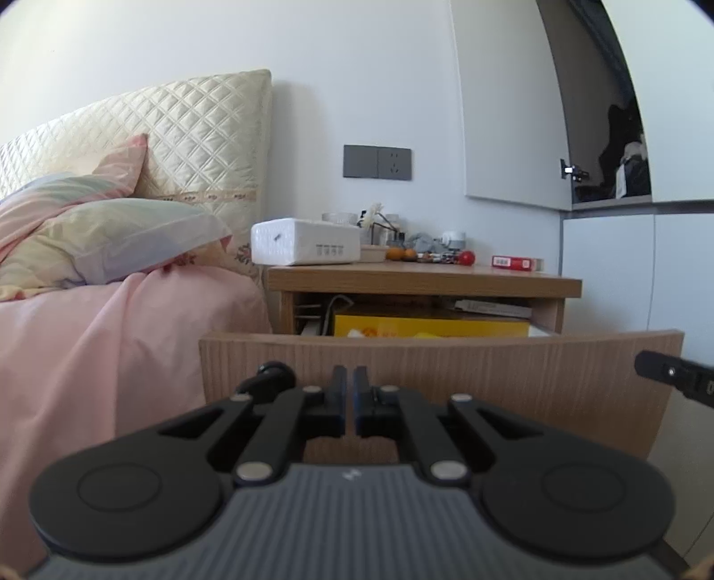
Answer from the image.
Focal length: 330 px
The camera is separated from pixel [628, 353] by 0.162 m.
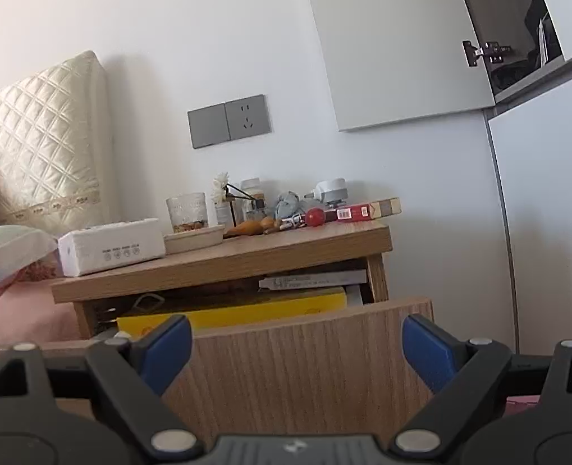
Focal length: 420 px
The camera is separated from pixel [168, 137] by 0.878 m.
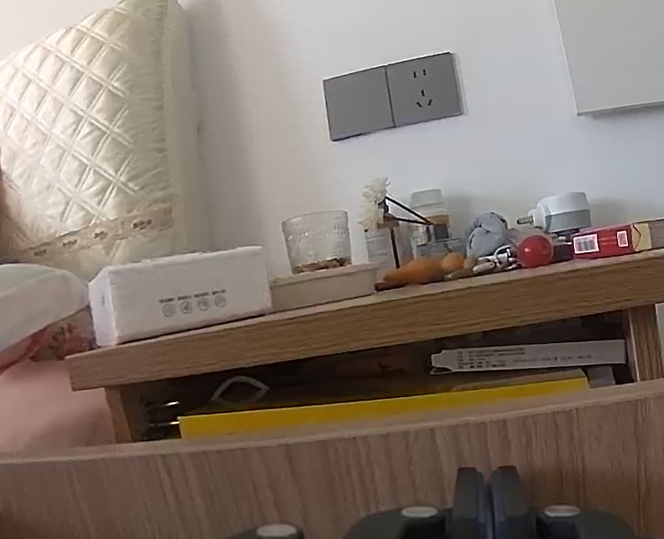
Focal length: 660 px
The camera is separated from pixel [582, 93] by 0.723 m.
